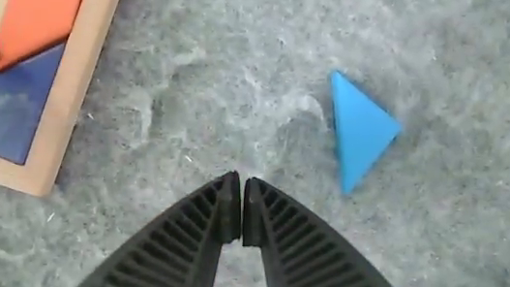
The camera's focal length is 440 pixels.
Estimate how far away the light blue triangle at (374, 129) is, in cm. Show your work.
Physical size ≈ 2.6 cm
Edge pixels: (335, 132), (401, 127)
Size in pixels = √((401 − 335)² + (132 − 127)²) = 66 px
Depth = focal length × physical size / size in pixels = 440 × 2.6 / 66 = 17.3 cm
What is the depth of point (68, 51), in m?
0.164
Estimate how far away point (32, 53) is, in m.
0.164
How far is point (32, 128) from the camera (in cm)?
16.4
